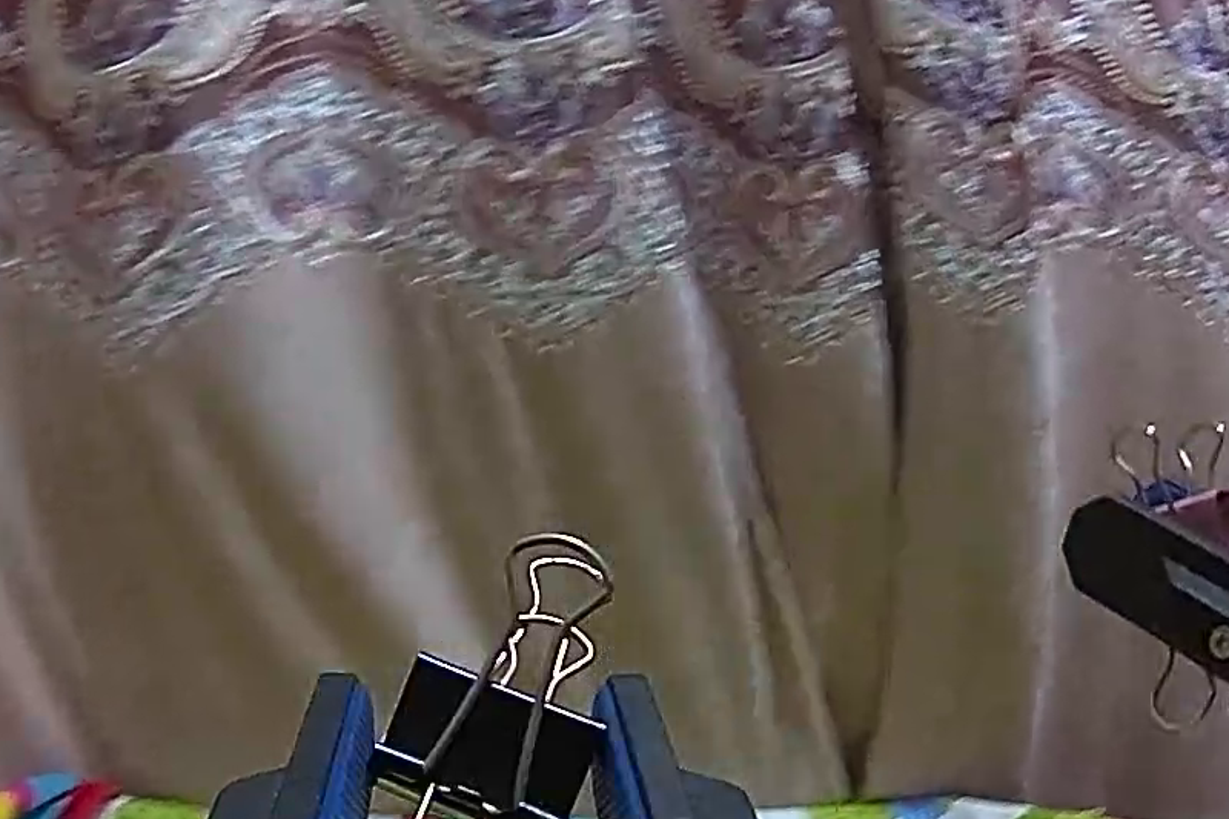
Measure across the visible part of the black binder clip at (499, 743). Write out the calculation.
Physical size ≈ 2.6 cm
Edges: (399, 698), (584, 782)
Size in pixels = √((584 - 399)² + (782 - 698)²) = 203 px
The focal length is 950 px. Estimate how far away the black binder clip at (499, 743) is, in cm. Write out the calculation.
Depth = focal length · physical size / size in pixels = 950 · 2.6 / 203 = 12.2 cm
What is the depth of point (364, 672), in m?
0.686
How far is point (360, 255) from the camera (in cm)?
66.7
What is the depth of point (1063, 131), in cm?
65.2
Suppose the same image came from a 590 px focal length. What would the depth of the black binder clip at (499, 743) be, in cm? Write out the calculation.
Depth = focal length · physical size / size in pixels = 590 · 2.6 / 203 = 7.6 cm
